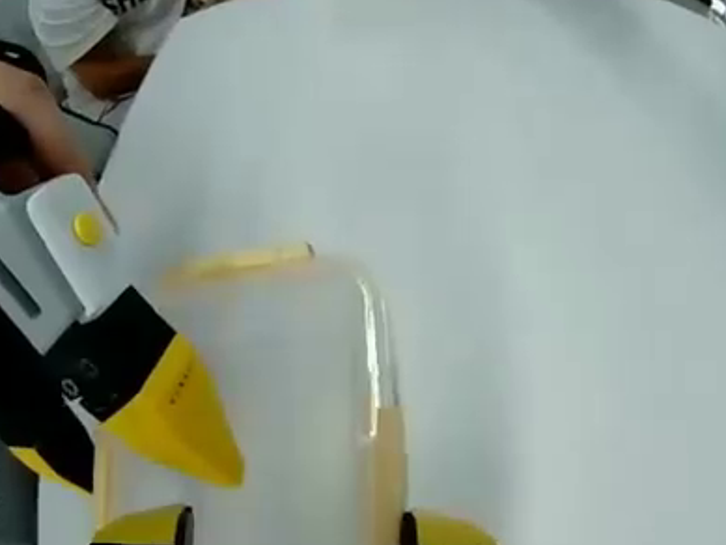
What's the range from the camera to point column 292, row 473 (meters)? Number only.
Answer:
0.175
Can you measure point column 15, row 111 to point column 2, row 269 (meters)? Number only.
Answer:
0.044
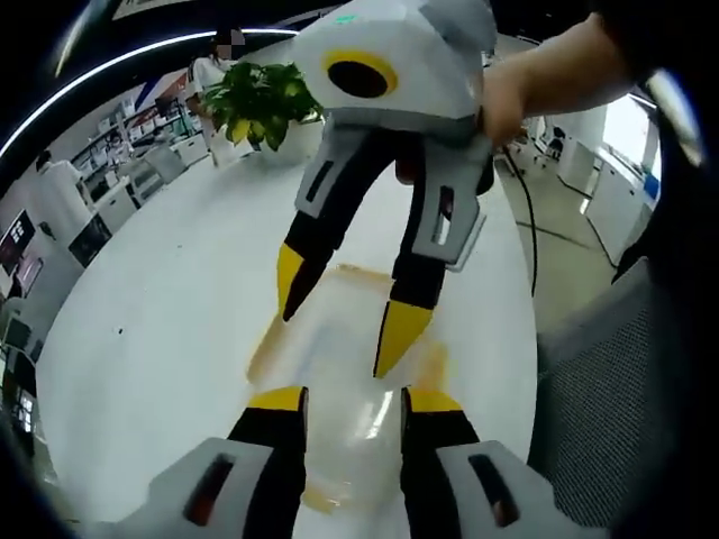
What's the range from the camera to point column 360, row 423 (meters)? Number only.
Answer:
0.180
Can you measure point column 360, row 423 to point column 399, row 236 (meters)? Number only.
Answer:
0.251
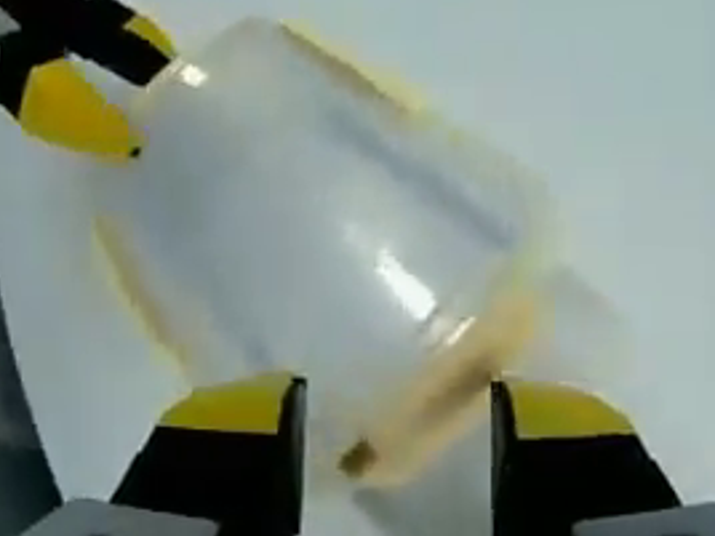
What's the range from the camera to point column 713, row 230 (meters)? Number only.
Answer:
0.176
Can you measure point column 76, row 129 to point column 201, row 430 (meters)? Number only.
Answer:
0.142
